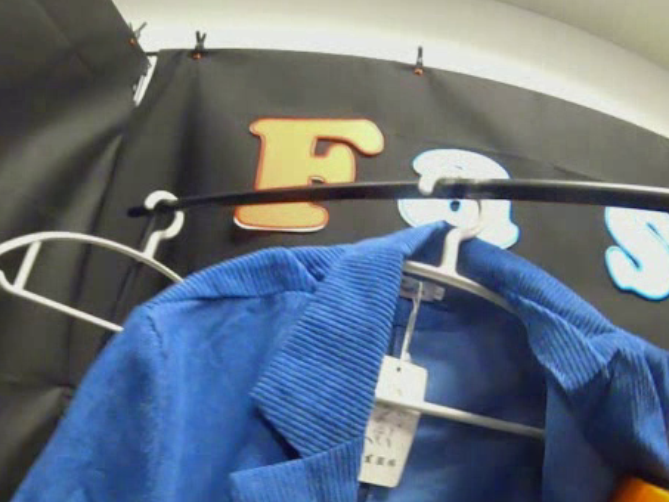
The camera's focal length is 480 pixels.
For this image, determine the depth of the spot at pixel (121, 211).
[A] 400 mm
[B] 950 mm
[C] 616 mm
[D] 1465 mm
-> B
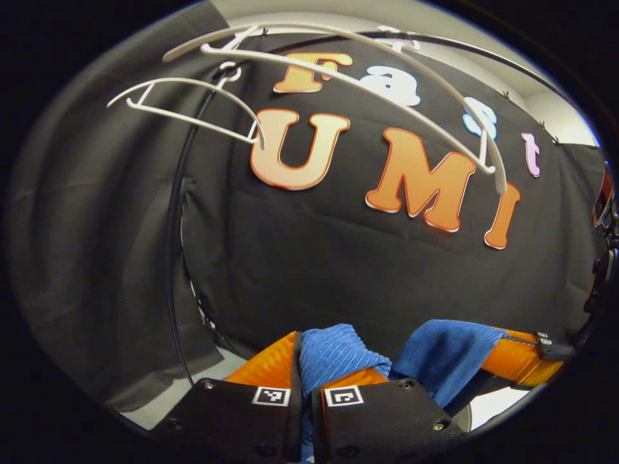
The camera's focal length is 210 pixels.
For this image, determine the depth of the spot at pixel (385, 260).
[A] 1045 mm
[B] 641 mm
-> B
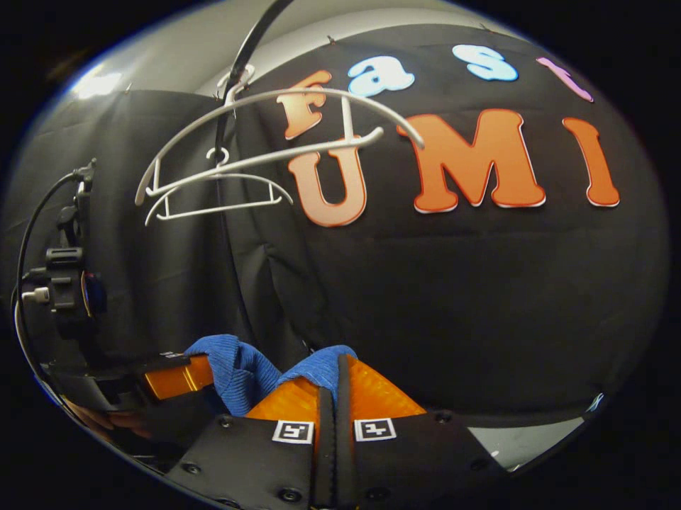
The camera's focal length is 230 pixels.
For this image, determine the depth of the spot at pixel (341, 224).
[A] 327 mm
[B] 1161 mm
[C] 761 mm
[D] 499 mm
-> C
